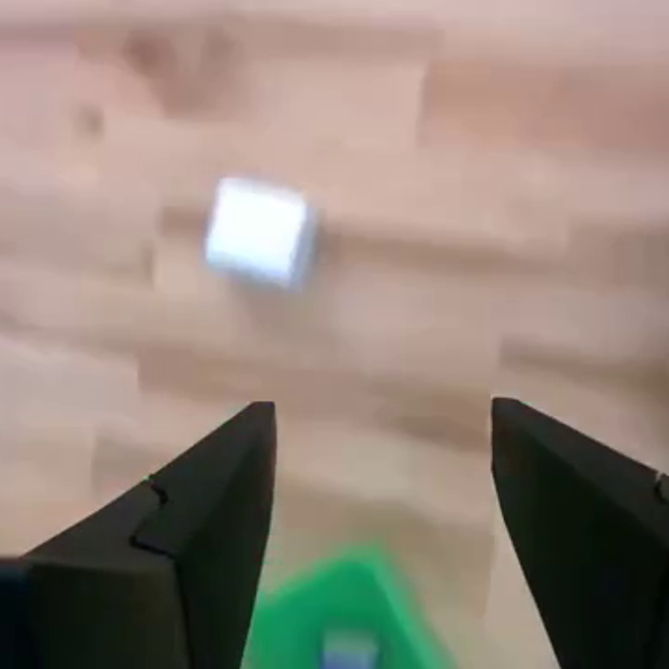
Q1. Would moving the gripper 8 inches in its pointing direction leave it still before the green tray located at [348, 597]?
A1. no

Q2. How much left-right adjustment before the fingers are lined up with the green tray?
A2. Around 0.2 inches to the left.

